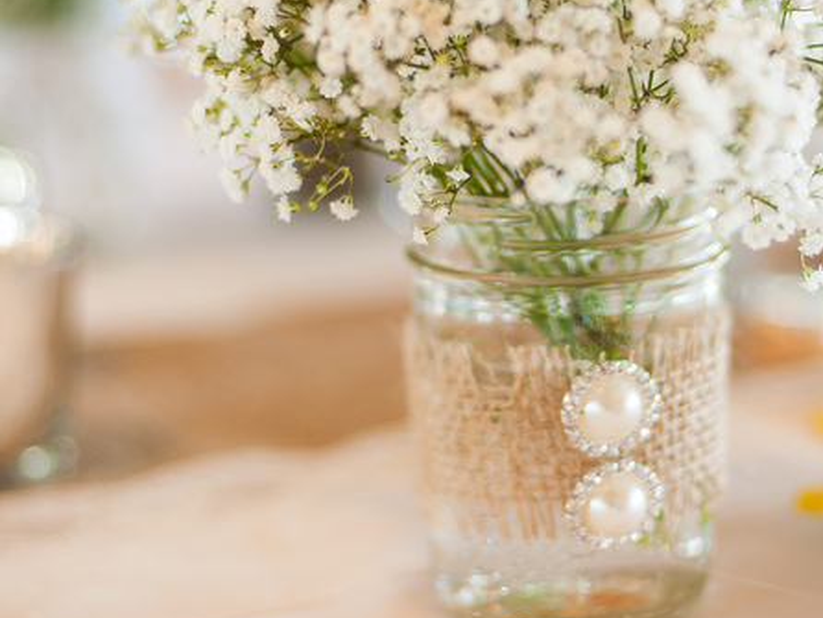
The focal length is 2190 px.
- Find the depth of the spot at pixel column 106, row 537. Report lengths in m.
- 0.568 m
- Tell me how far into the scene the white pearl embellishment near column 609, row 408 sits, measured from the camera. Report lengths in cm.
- 48.6 cm
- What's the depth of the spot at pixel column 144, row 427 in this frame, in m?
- 0.660 m
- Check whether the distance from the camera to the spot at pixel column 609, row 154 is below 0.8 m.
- yes
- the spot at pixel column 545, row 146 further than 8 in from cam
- yes
